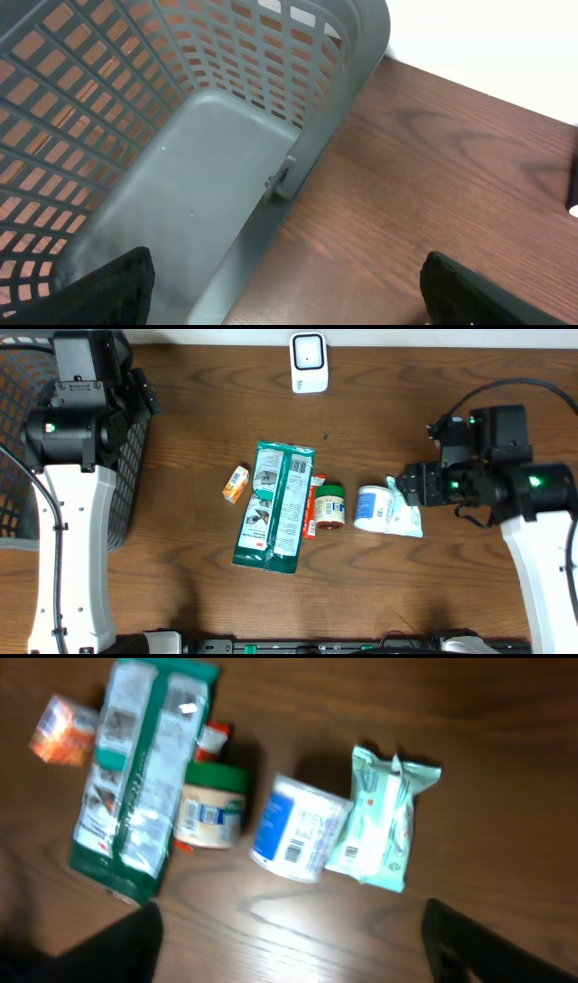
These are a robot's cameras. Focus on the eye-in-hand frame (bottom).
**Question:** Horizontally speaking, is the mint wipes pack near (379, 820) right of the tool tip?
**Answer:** Yes.

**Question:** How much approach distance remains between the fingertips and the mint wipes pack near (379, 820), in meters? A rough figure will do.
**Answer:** 0.18

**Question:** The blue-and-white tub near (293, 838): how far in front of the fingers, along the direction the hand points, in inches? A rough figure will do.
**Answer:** 6

